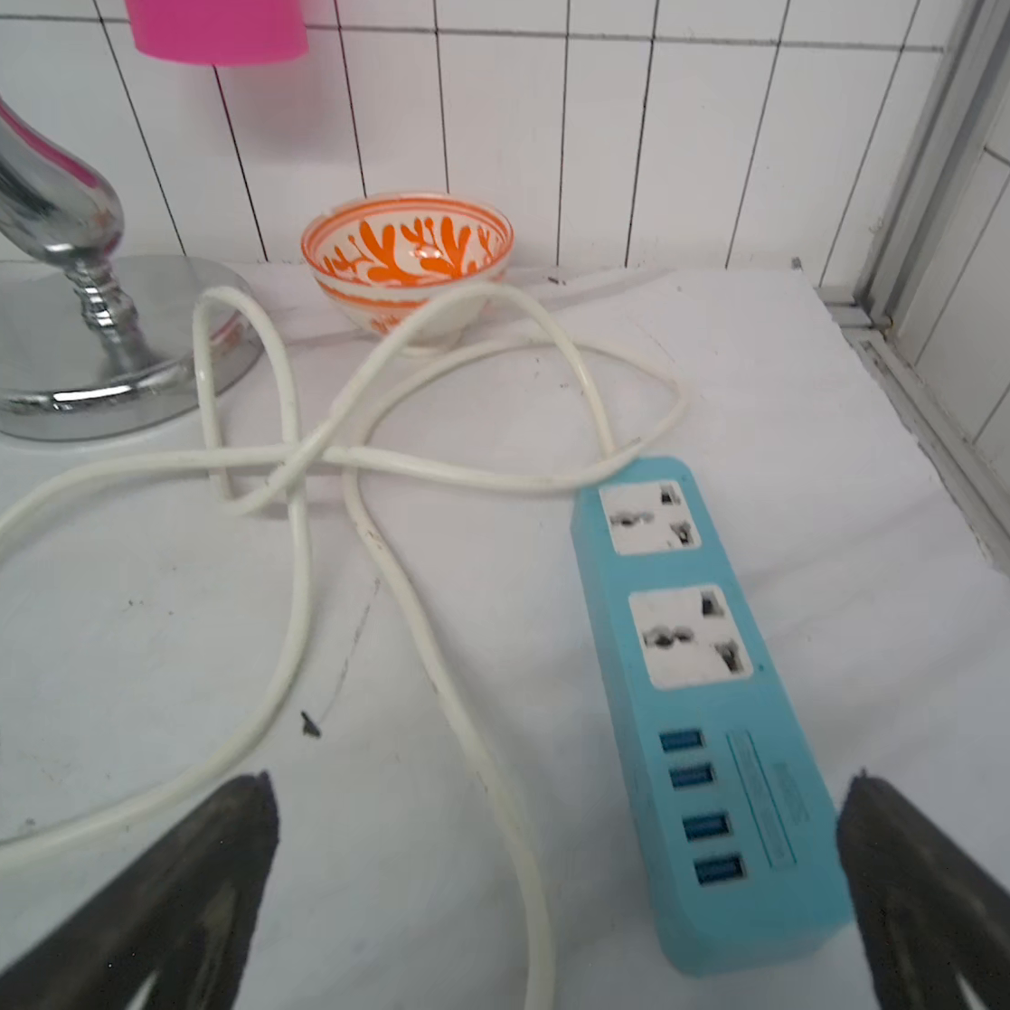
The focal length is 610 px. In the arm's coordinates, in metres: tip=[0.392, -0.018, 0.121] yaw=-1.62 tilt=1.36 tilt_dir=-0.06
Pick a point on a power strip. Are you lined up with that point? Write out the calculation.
Power strip: pixel (729, 793)
Going straight down, the gripper lands at: (547, 987)
Gap right in the picture ≈ 0.047 m
Gap up in the picture ≈ 0.033 m
Picture right, in the arm's axes = (cos(yaw), sin(yaw)) = (cos(-1.62), sin(-1.62)) = (-0.049, -0.999)
Picture up, in the arm's axes = (-sin(yaw), cos(yaw)) = (0.999, -0.049)
Move = gap right × picture right + gap up × picture up = 0.047 × (-0.049, -0.999) + 0.033 × (0.999, -0.049) = (0.031, -0.049) m
New position = tip + move = (0.392, -0.018) + (0.031, -0.049) = (0.423, -0.067) m
Length of the move = √(0.031² + (-0.049)²) = 0.058 m
Lined up (within 0.02 m)? 0.058 ≥ 0.02, so no
